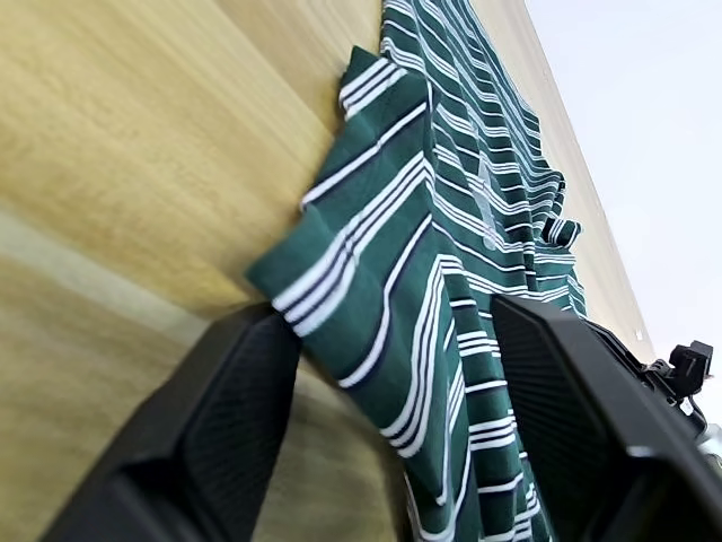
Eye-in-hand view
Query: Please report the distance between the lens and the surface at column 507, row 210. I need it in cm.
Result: 26.5
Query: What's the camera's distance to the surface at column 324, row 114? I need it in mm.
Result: 125
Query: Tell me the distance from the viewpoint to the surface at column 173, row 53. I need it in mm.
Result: 88
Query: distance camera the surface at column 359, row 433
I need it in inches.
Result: 4.2
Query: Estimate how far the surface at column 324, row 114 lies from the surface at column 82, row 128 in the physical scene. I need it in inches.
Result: 3.0
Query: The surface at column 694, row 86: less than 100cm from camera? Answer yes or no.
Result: Yes
